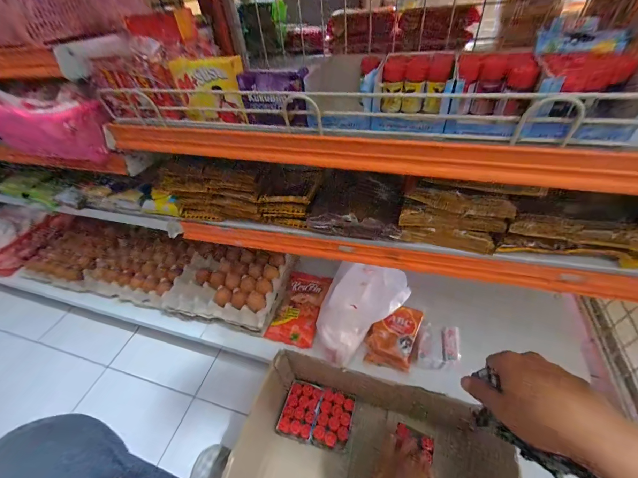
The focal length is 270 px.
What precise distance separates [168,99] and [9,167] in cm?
61.9

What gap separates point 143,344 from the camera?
83.9 cm

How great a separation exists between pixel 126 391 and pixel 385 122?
903 millimetres

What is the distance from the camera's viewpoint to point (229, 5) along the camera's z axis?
1.918ft

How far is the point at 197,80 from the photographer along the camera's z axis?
1.124 ft

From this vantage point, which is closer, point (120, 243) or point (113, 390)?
point (113, 390)

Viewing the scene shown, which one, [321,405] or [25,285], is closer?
[321,405]

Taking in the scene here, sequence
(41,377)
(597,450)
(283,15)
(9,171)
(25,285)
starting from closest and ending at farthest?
1. (597,450)
2. (9,171)
3. (283,15)
4. (25,285)
5. (41,377)

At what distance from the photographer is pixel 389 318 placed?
0.633 meters

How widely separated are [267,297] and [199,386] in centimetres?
31.0

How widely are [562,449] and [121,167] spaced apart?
2.265ft

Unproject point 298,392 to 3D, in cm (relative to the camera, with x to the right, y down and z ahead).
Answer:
(-4.8, 35.4, 62.6)

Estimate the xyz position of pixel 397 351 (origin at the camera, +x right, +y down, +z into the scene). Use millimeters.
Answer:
(171, 244, 591)

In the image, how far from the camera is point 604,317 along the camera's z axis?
612 millimetres

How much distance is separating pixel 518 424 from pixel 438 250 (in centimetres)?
22.9

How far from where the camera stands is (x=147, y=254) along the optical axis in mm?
888

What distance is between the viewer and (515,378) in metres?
0.266

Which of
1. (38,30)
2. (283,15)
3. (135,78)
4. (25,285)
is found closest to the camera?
(135,78)

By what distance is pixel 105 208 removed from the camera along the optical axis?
2.095 ft

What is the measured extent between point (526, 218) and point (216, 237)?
52.1cm

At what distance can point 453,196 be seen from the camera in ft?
1.171

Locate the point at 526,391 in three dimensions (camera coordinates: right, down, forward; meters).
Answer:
(0.193, 0.143, 0.253)

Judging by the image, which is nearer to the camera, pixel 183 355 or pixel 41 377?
pixel 183 355
